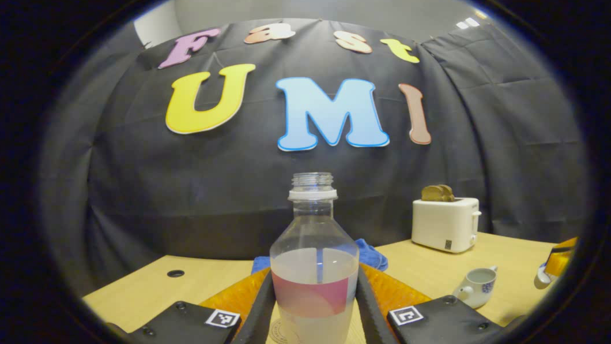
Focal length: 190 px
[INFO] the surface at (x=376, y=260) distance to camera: 0.399 meters
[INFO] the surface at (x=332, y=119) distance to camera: 0.571 meters
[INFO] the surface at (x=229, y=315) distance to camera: 0.057 meters
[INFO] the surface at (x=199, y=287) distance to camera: 0.323 meters
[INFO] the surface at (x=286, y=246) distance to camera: 0.104 meters
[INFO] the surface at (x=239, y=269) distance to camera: 0.452 meters
